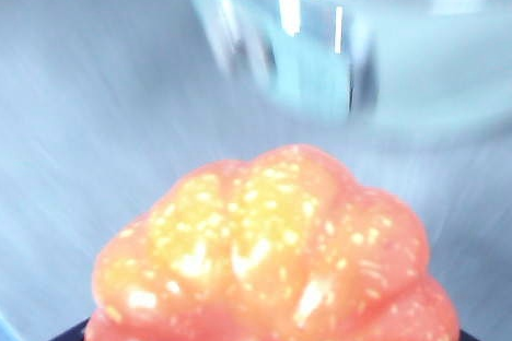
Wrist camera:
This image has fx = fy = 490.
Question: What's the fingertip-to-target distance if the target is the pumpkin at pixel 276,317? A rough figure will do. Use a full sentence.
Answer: The distance from the fingertips to the pumpkin at pixel 276,317 is 0.05 meters.

